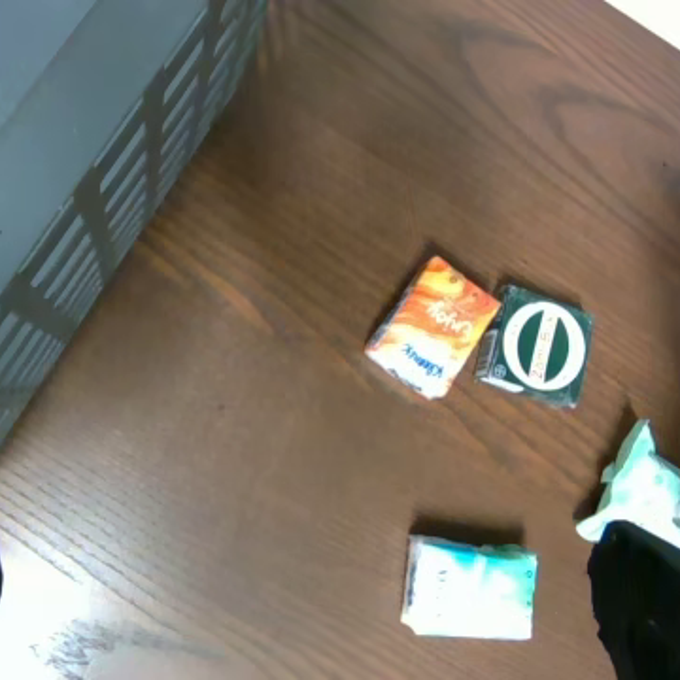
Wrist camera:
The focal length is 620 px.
Question: Teleop check: in the wrist view, should I jog up or down to line up with the grey basket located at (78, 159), and how far? Report lengths in cm. Tell me briefly.
Answer: Roughly 5.3 centimetres up.

Question: Looking at this frame, how far are the fingertips from the packet located at (422, 346)? Report lengths in cm. Tell me briefly.
Answer: Close to 28.5 centimetres.

Question: The grey basket sideways from the fingers: how far? Report lengths in cm. Answer in a sentence.
Answer: My estimate is 3.7 centimetres to the left.

Question: How far in front of the end effector tip, along its axis, is the grey basket? Report lengths in cm. Tell me briefly.
Answer: 4.2 centimetres or so.

